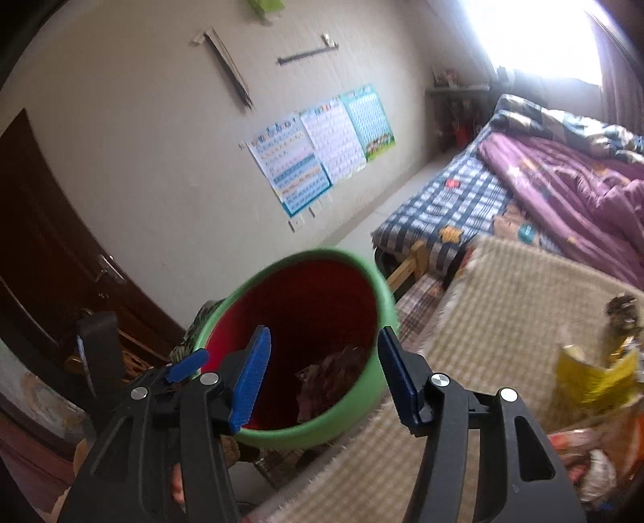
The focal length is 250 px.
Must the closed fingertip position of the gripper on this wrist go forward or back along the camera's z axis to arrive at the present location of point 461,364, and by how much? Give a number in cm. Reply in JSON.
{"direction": "forward", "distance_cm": 6.8}

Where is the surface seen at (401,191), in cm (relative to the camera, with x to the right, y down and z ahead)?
(68.8, -69.8, 201.0)

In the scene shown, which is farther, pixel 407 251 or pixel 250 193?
pixel 250 193

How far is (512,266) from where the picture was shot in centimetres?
23.9

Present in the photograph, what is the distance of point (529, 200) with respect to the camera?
0.675 m

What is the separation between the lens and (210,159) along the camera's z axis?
1137 millimetres

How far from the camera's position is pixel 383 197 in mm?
2000

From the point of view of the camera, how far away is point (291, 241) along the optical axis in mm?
1630

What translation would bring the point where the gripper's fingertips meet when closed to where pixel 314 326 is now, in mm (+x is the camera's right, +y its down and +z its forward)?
(-15, 51, 252)

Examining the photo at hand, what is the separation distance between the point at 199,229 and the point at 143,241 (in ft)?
1.097

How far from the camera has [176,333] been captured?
4.107 ft

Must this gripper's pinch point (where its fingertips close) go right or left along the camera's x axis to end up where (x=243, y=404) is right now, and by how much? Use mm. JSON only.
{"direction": "left", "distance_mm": 28}

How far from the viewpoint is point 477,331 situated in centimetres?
21.2

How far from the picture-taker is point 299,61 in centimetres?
116.1

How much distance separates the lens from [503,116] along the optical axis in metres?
0.973

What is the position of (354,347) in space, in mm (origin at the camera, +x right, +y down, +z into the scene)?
(48, 115, 358)

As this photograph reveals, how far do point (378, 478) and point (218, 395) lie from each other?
180 mm

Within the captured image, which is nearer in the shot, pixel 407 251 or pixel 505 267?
pixel 505 267

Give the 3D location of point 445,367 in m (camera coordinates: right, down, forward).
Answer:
(0.117, 0.092, 0.202)

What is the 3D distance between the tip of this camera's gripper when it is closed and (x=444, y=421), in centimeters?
8.2

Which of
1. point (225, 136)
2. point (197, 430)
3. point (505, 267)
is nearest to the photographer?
point (197, 430)

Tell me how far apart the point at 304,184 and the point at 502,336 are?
151.5cm

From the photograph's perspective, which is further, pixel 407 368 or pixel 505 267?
pixel 505 267

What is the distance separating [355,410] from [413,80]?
264.1 cm

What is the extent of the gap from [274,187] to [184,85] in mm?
849

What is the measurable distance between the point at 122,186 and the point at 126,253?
1.177 ft

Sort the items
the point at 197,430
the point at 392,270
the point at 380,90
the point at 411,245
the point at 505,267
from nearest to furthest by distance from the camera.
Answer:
the point at 197,430, the point at 505,267, the point at 411,245, the point at 392,270, the point at 380,90
